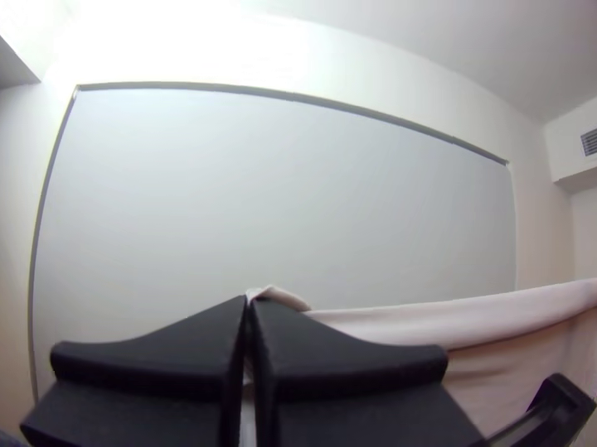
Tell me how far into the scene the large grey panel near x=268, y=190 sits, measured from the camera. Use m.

0.827

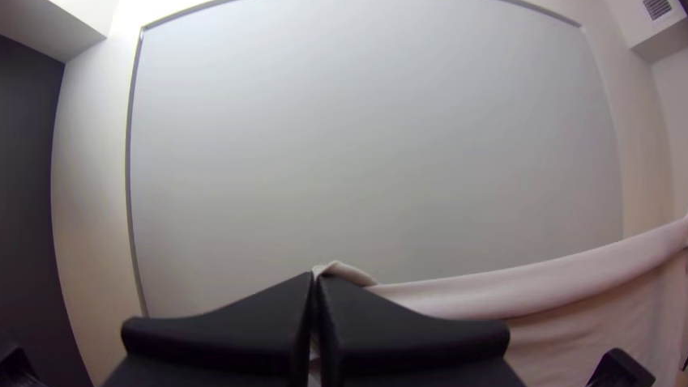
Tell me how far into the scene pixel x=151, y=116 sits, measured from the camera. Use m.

0.735

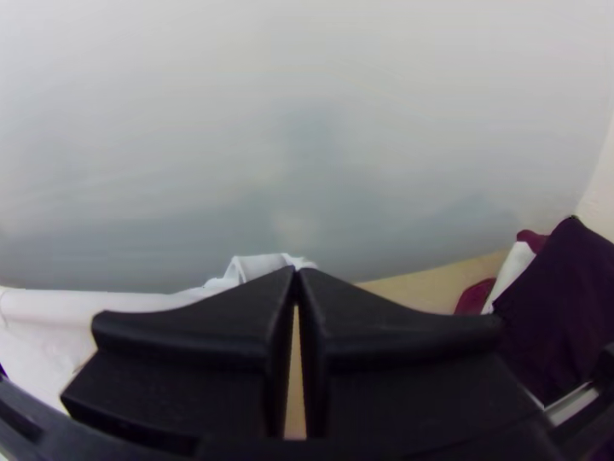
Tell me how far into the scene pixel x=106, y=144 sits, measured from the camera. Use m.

0.288

